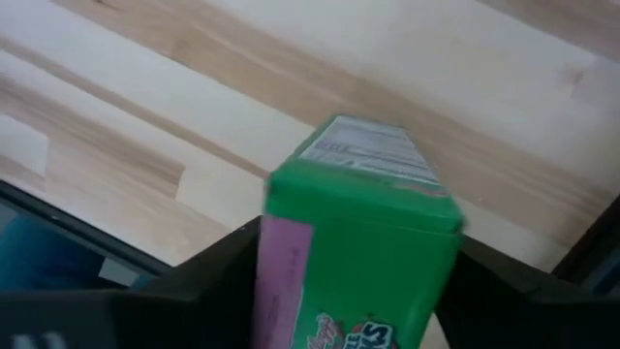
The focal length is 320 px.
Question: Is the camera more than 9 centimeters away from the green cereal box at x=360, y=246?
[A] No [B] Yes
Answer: A

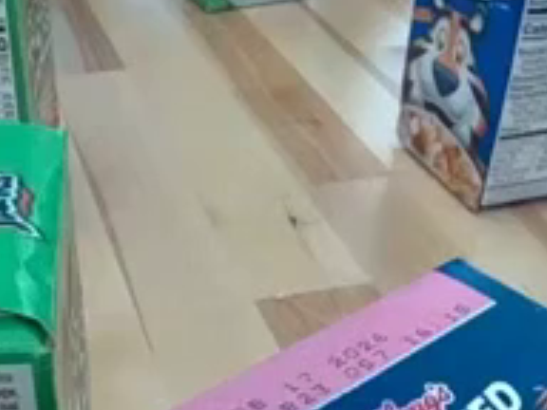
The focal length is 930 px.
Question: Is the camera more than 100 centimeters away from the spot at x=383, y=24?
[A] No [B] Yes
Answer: A

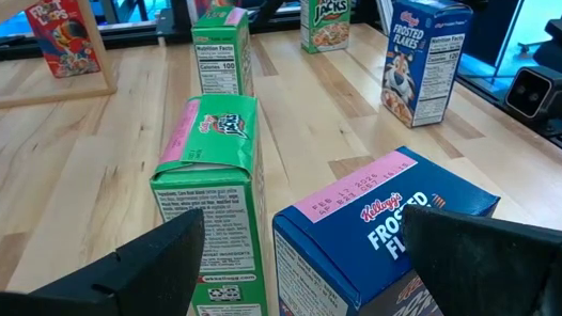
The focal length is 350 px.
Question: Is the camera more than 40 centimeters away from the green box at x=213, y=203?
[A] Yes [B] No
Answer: B

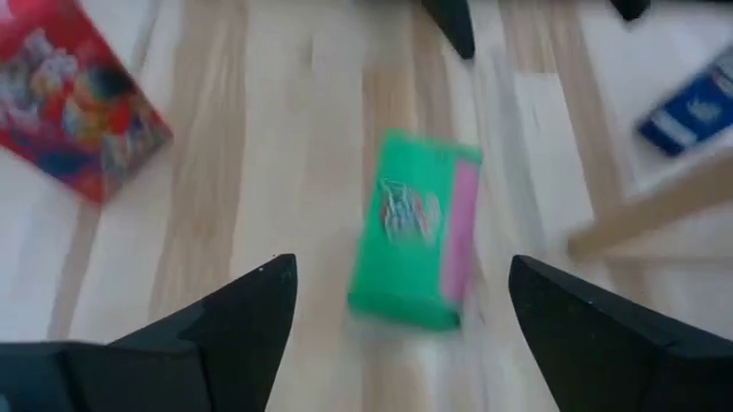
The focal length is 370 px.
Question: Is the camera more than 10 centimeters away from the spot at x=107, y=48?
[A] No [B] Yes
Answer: B

